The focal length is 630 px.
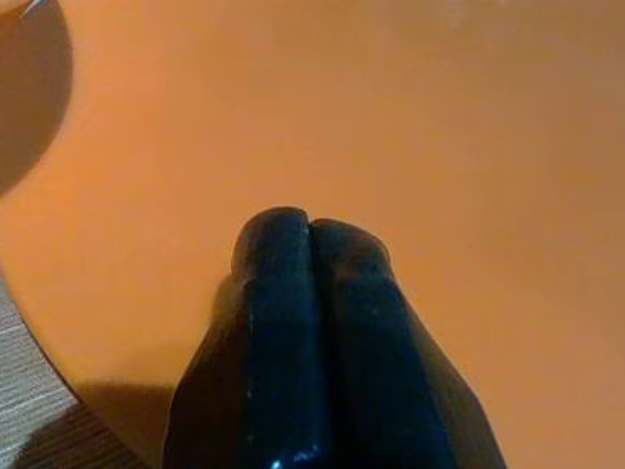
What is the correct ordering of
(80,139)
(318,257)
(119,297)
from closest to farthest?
(318,257) → (119,297) → (80,139)

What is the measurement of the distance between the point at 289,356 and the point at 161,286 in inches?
2.11

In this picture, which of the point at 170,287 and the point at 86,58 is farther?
the point at 86,58

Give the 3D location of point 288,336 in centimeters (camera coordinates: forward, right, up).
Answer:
(6.7, -0.3, -1.1)

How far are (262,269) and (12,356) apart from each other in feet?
0.180

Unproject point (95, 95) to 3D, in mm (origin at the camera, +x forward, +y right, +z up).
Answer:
(152, -55, 35)

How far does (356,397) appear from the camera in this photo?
0.205 ft

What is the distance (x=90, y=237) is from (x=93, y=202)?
1.0 centimetres

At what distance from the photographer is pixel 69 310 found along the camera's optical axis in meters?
0.109

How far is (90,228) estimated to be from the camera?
12.2 centimetres

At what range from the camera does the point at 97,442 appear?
95mm

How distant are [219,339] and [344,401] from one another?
1.7 centimetres

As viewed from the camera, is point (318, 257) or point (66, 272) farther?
point (66, 272)

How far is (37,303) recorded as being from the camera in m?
0.110

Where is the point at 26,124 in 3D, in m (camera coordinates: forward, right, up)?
(0.140, -0.067, 0.026)

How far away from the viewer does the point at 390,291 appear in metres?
0.075

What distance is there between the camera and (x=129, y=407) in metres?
0.098

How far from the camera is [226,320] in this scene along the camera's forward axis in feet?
0.242

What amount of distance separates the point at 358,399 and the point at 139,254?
0.068m

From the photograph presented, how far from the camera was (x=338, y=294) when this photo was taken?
0.074 meters

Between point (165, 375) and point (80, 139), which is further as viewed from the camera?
point (80, 139)

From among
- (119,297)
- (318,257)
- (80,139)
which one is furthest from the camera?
(80,139)

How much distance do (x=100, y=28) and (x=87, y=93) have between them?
0.032m
